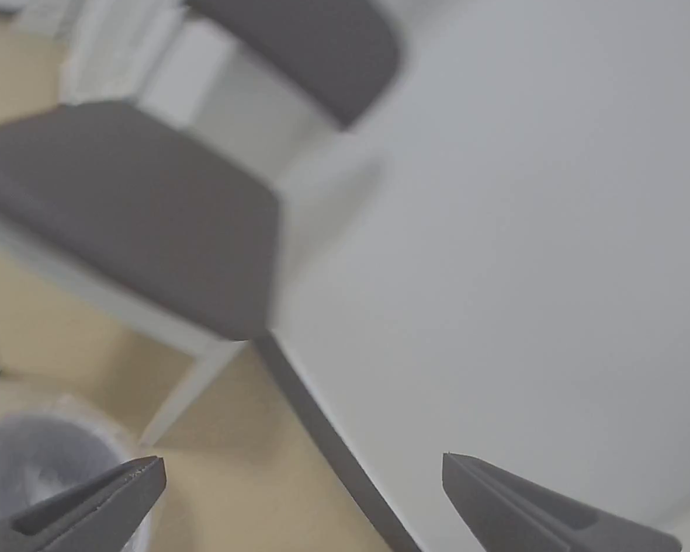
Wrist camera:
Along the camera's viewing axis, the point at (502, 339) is 54.3 cm out.
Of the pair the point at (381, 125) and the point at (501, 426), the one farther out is the point at (381, 125).
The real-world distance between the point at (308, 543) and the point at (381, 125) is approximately 96.3 cm.
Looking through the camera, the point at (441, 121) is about 58.6 cm away.
